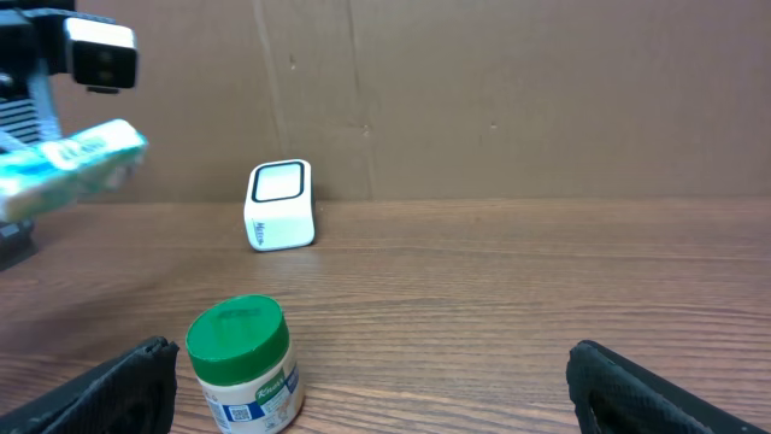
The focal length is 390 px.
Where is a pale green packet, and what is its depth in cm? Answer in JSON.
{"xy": [54, 172], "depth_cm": 20.5}
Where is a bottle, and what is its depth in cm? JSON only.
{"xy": [239, 342], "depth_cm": 25.1}
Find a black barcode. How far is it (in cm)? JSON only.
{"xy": [215, 408], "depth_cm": 25.8}
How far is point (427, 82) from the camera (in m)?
0.563
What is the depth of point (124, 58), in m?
0.290
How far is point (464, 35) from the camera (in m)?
0.528
